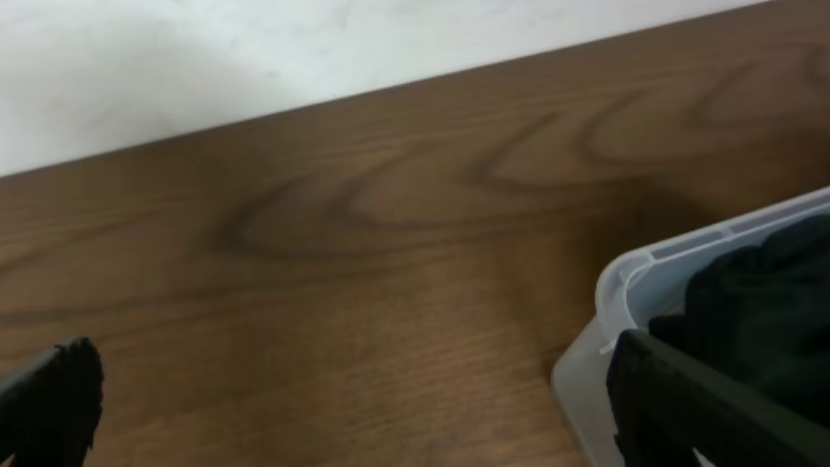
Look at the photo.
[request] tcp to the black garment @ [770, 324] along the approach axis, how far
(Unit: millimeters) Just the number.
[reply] 117
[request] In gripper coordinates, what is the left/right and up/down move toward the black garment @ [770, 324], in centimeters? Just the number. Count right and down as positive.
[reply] (+19.5, +9.7)
